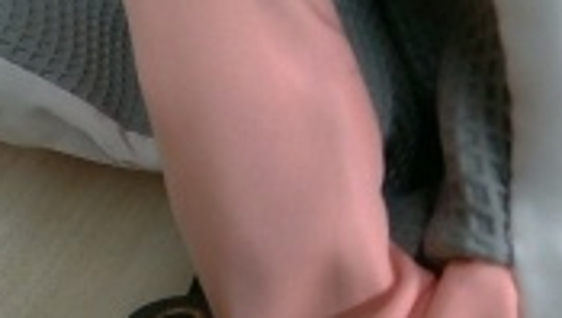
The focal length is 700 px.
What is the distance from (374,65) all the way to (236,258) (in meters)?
0.024

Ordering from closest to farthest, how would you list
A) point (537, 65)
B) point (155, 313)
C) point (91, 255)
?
point (537, 65) → point (155, 313) → point (91, 255)

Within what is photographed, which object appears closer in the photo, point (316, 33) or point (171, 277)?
point (316, 33)

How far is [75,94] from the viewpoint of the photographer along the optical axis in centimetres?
8.4

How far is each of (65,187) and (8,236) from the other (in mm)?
11

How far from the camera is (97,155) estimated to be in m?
0.094

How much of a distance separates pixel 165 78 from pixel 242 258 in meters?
0.017

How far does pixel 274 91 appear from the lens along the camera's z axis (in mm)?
61

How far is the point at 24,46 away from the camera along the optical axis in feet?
0.274

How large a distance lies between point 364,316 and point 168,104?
0.026 m

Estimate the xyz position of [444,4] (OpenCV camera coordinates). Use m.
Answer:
(0.016, -0.015, 0.068)

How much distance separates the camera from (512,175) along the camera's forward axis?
0.062 m

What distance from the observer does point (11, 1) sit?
0.285 ft

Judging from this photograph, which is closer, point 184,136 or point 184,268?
point 184,136

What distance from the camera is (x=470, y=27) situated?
65mm

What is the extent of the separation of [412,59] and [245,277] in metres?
0.029

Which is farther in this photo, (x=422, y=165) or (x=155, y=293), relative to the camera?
(x=155, y=293)

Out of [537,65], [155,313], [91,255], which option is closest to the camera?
[537,65]

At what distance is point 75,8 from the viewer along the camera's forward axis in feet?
0.300

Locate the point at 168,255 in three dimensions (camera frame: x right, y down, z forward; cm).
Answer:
(-1.8, 1.6, 11.5)

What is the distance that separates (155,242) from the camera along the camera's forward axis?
0.378ft

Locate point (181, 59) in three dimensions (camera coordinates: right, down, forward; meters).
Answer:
(-0.008, -0.009, 0.061)
